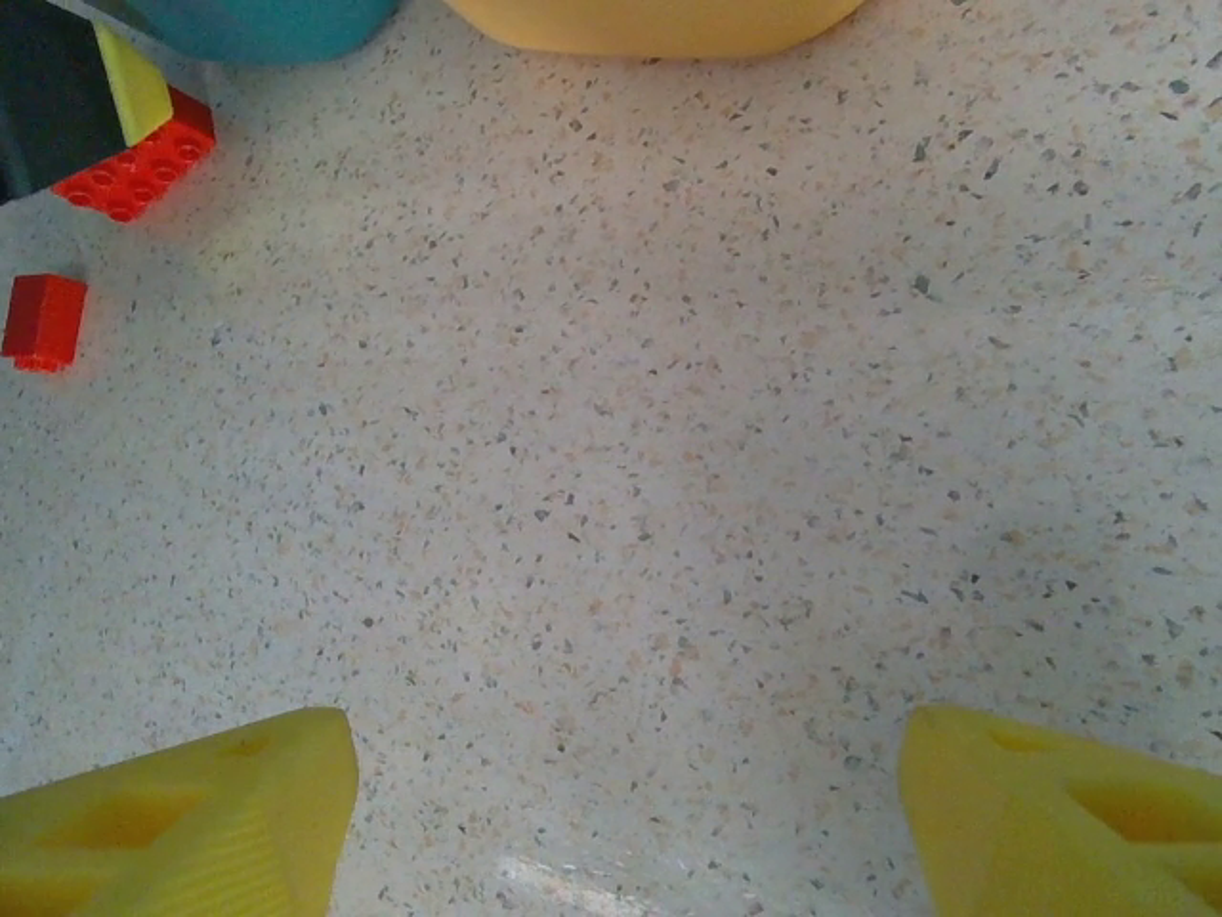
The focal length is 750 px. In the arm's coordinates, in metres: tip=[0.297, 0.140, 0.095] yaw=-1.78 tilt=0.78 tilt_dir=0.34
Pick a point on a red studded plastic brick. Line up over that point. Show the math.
Red studded plastic brick: at (121, 186)
Going straight down, the gripper lands at: (800, 682)
Gap right in the picture: about -0.267 m
Gap up in the picture: about 0.189 m
Picture right, in the arm's axes = (cos(yaw), sin(yaw)) = (cos(-1.78), sin(-1.78)) = (-0.208, -0.978)
Picture up, in the arm's axes = (-sin(yaw), cos(yaw)) = (0.978, -0.208)
Move = gap right * picture right + gap up * picture up = -0.267 * (-0.208, -0.978) + 0.189 * (0.978, -0.208) = (0.240, 0.222) m
Target = tip + move = (0.297, 0.140) + (0.240, 0.222) = (0.537, 0.362) m
Distance to move = sqrt(0.240^2 + 0.222^2) = 0.327 m
Already lined up (within 0.02 m)? 0.327 >= 0.02, so no
